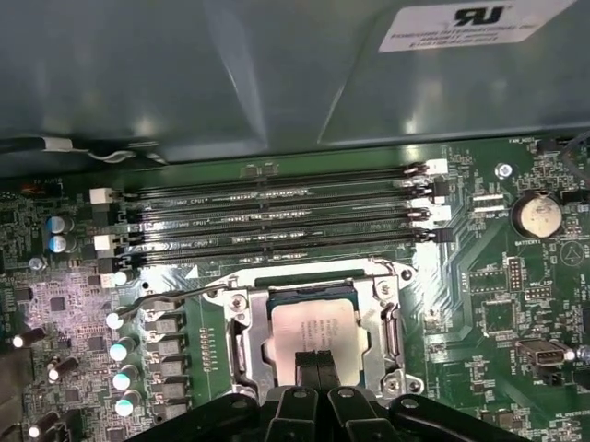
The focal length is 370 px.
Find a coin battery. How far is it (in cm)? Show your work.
Pixel: (536, 215)
Opposite edges: (510, 215), (561, 215)
Size in pixels = 561 - 510 = 51 px
Physical size ≈ 2.3 cm
Distance = focal length × physical size / size in pixels = 370 × 2.3 / 51 = 16.7 cm
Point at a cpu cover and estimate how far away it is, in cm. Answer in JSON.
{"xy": [251, 336], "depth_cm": 16.8}
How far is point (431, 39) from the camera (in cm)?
7.0
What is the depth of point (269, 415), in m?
0.101
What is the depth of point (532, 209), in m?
0.173
